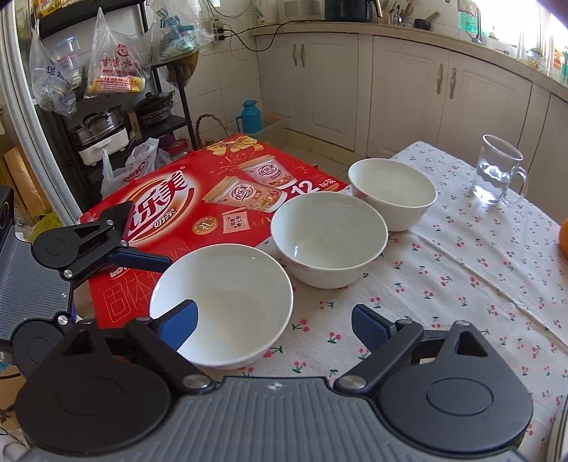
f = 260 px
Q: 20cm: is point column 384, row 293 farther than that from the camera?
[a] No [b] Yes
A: [b]
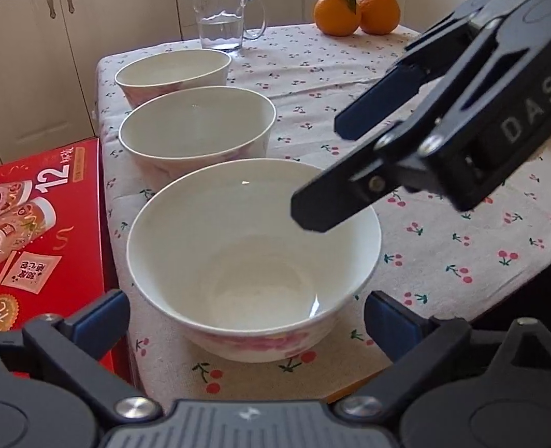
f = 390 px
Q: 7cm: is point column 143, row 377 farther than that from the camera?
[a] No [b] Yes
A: [b]
